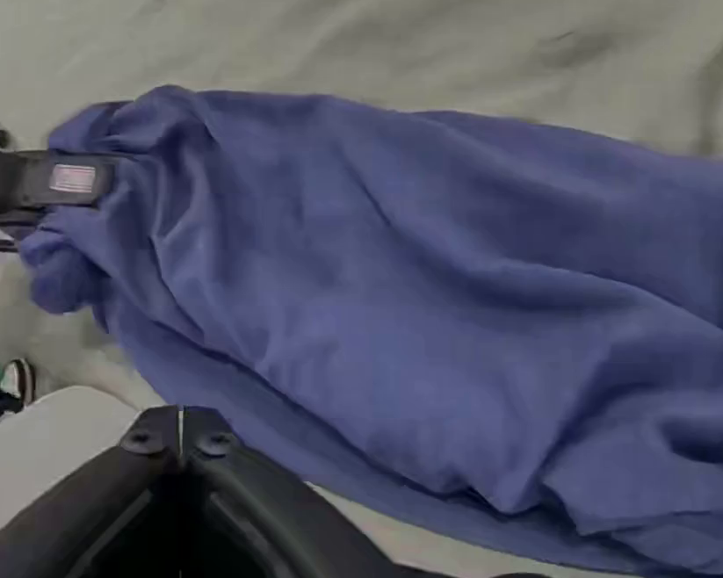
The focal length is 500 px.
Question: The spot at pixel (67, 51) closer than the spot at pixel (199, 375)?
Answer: Nope.

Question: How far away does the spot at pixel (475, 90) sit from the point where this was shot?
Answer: Approx. 9.0 in.

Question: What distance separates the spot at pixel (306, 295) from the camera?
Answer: Approx. 8.7 in.

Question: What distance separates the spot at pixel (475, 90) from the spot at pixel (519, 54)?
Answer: Approx. 1.2 in.

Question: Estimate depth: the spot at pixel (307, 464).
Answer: Approx. 8.6 in.

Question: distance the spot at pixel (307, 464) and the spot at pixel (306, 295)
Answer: Approx. 3.0 in.

